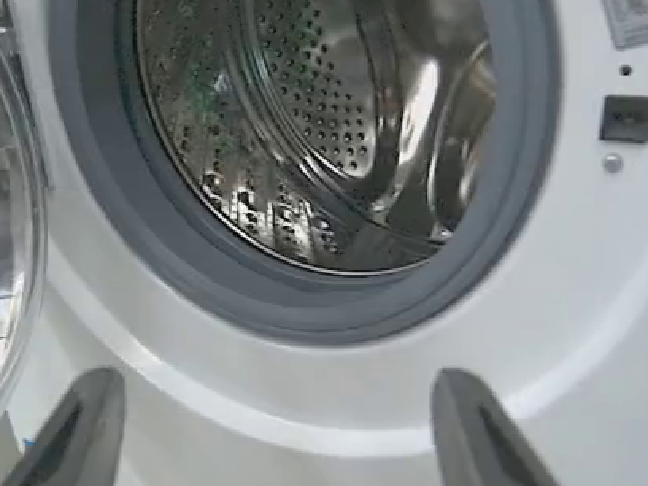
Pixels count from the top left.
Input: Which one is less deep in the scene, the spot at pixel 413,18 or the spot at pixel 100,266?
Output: The spot at pixel 100,266.
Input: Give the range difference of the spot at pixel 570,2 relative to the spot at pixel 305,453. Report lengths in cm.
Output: -16.2 cm.
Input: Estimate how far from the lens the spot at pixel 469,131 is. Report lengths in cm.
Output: 79.5 cm.
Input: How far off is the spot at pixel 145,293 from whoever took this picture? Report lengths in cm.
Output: 58.2 cm.
